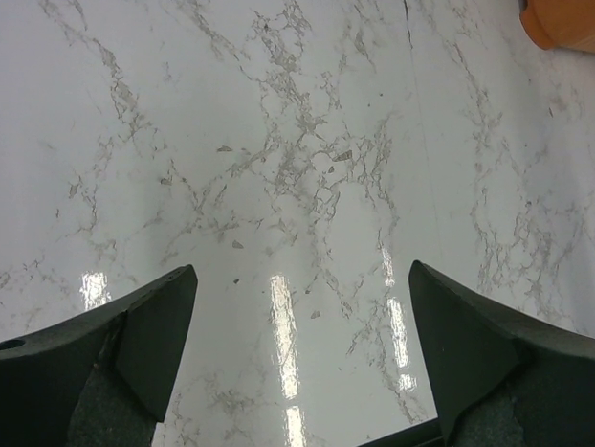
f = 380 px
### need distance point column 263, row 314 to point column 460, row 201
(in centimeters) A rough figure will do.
28cm

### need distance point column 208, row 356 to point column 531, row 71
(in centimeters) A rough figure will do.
57cm

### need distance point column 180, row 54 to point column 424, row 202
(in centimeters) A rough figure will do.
30cm

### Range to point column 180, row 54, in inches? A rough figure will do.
14in

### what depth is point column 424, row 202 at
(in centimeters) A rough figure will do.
43cm

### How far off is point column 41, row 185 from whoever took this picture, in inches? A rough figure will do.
12in

